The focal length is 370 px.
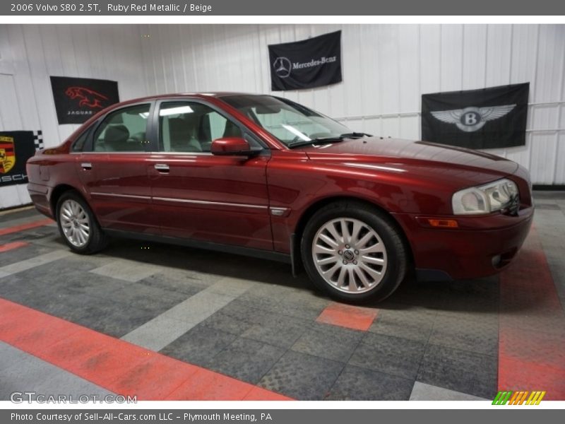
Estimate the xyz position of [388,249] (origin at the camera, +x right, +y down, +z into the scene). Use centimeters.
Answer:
(60, 21, 210)

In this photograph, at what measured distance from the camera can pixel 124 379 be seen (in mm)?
1738

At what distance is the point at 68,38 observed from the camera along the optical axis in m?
7.41

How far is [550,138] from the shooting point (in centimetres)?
573

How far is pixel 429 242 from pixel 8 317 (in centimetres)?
270

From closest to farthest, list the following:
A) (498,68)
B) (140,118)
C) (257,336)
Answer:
(257,336) < (140,118) < (498,68)

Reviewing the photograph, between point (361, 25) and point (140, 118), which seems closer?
point (140, 118)

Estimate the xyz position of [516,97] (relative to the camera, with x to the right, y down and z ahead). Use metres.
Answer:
(3.60, -1.75, 5.72)

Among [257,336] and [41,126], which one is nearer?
[257,336]

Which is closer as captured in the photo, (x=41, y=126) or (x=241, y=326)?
(x=241, y=326)

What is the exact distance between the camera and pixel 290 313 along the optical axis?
7.48 ft

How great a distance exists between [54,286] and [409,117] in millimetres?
5828

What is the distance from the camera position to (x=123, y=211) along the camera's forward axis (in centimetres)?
318

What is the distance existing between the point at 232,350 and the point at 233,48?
747 centimetres

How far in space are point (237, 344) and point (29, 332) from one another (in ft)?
4.35

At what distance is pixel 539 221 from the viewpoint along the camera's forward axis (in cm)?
399

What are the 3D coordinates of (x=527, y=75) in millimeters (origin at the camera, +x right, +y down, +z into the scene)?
(3706, -2070, 5637)

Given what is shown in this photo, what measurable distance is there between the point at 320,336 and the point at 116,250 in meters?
2.62

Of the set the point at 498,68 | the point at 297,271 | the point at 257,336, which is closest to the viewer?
the point at 257,336

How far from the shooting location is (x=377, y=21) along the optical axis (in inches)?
252

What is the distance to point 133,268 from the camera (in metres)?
3.24

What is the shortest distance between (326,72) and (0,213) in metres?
6.30

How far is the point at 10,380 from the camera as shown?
5.86 feet
